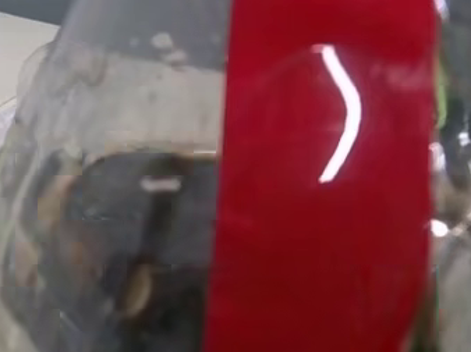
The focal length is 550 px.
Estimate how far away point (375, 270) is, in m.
0.07
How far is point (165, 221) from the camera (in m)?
0.08
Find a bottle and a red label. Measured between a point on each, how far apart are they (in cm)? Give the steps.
Bottle: at (280, 263), depth: about 6.4 cm
Red label: at (321, 269), depth: about 6.4 cm
Gap across the image: about 0.5 cm
Depth gap = 6.4 - 6.4 = 0.0 cm
Total distance = sqrt(gap across the image^2 + depth gap^2) = sqrt(0.5^2 + 0.0^2) = 0.5 cm
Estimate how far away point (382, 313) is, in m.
0.07
